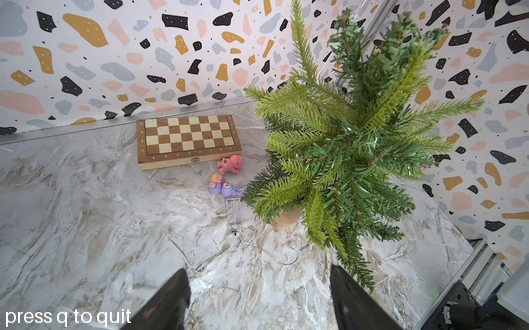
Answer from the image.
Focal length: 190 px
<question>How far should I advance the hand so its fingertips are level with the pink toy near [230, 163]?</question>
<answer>~14.3 inches.</answer>
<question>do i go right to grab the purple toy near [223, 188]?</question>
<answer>Nope.</answer>
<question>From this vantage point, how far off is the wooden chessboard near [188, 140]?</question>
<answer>~18.2 inches.</answer>
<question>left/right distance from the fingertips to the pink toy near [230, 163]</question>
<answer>3.1 inches to the left.</answer>
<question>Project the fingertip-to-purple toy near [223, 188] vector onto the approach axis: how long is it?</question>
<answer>~12.0 inches.</answer>
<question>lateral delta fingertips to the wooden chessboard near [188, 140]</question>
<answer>7.1 inches to the left.</answer>
